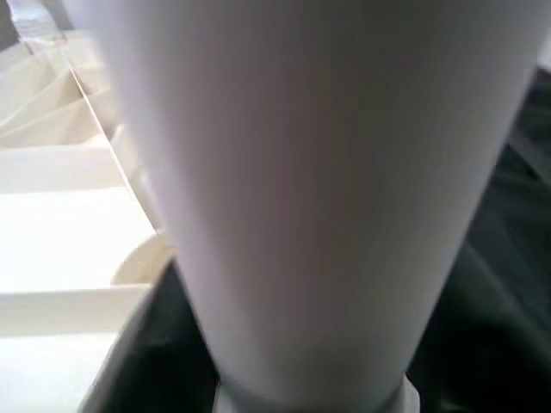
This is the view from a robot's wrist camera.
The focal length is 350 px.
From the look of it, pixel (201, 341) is six centimetres from the camera.
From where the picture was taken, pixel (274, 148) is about five centimetres away.
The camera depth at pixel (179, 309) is six centimetres.
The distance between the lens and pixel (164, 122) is five centimetres.
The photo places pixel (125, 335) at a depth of six centimetres.
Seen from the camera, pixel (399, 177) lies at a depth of five centimetres.
